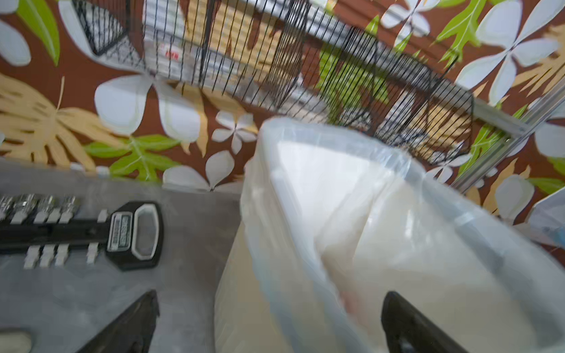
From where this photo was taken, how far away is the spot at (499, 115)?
About 56.9 centimetres.

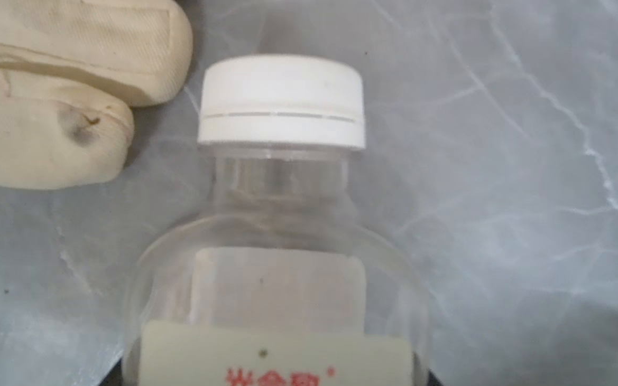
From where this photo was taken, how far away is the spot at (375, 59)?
About 13.0 centimetres.

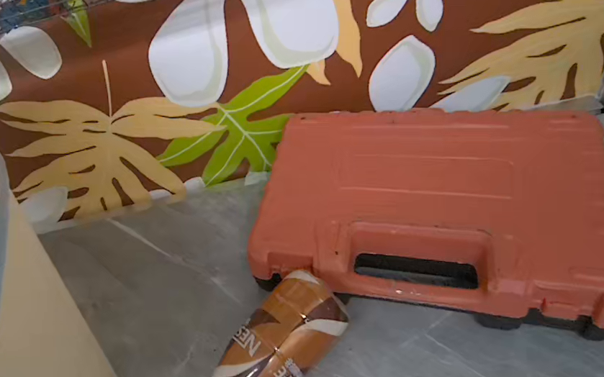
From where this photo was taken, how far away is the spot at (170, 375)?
About 40.5 centimetres.

